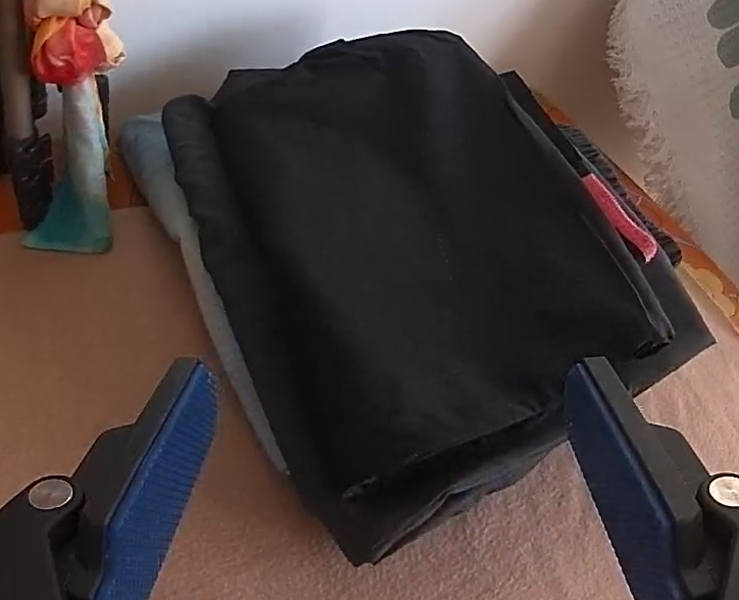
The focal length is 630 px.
The depth of the spot at <327, 260> is 26 centimeters.
Looking through the camera, the spot at <693, 597> is about 6 centimeters away.
From where the picture was taken, the spot at <696, 70> is about 48 centimeters away.
